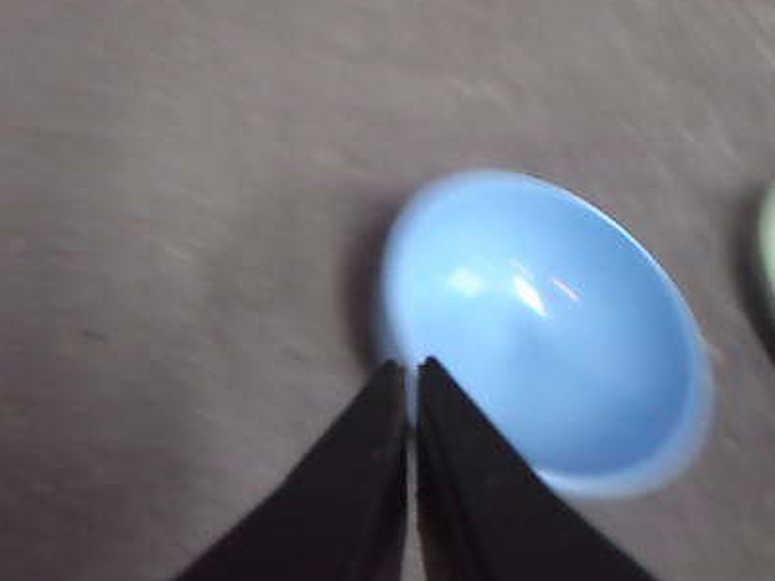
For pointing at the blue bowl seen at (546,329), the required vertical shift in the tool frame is down.
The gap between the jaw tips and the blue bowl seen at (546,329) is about 10.7 inches.
